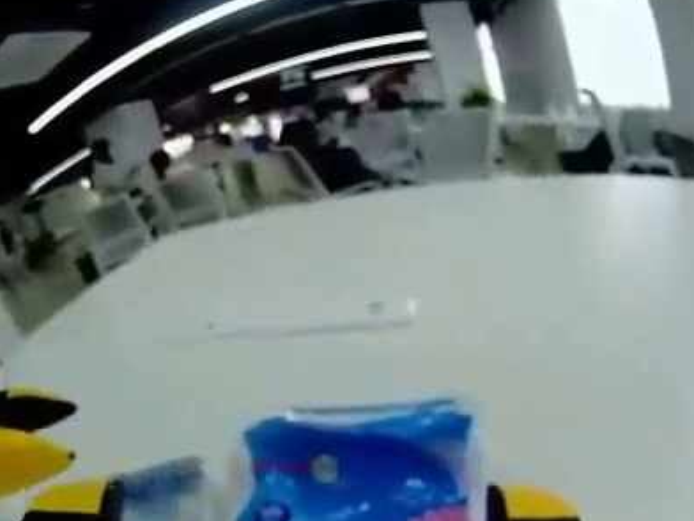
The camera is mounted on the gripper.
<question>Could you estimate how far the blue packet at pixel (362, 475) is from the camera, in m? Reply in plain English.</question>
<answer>Close to 0.18 meters.</answer>
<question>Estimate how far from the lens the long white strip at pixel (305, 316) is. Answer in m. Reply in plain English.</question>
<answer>Maybe 0.40 meters.</answer>
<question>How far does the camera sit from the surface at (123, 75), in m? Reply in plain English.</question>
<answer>Maybe 4.19 meters.</answer>
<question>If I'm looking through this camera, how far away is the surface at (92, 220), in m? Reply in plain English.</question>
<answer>Roughly 2.52 meters.</answer>
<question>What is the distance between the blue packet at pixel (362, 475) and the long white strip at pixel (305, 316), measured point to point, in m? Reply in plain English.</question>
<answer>~0.23 meters</answer>
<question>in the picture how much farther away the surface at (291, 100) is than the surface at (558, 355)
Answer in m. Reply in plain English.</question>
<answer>That's about 2.85 meters.</answer>
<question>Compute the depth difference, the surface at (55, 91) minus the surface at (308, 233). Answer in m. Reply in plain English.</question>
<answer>Estimated 2.53 meters.</answer>
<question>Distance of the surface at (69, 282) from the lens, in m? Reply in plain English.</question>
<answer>3.96 meters, roughly.</answer>
